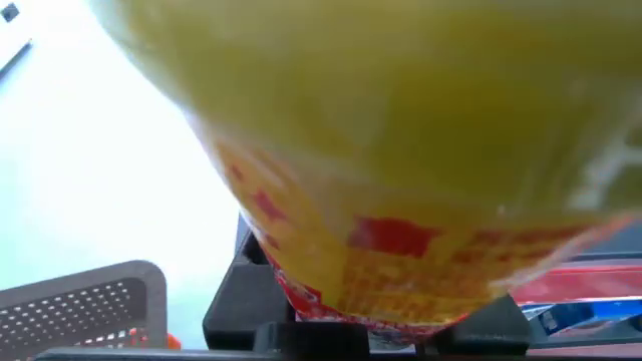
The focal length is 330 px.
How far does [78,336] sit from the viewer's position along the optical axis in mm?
345

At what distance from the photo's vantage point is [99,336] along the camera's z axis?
0.356 metres
